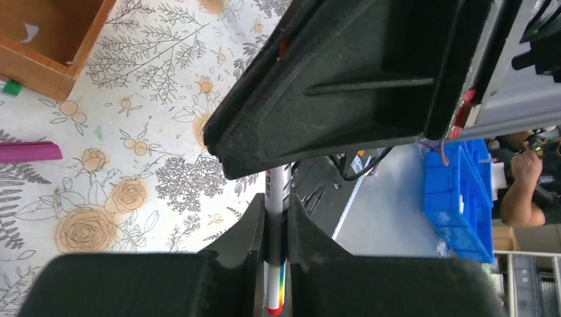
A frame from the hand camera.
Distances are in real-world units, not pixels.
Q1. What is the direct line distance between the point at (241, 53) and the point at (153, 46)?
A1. ~11.5 cm

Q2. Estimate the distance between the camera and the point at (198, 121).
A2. ~30.4 cm

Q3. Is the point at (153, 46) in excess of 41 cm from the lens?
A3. no

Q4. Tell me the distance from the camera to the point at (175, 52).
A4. ~29.7 cm

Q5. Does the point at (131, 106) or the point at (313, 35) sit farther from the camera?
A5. the point at (131, 106)

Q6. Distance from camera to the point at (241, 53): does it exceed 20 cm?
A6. yes

